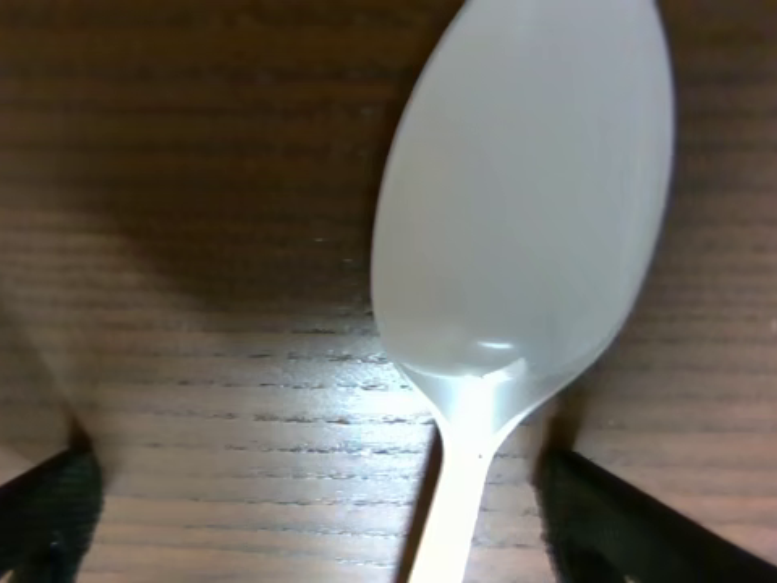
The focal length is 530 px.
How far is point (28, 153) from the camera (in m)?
0.065
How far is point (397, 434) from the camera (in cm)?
9.0
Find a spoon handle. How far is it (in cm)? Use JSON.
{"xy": [444, 549], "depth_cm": 10.5}
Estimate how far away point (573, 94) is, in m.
0.062
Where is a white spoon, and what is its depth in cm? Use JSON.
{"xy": [530, 159], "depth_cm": 6.5}
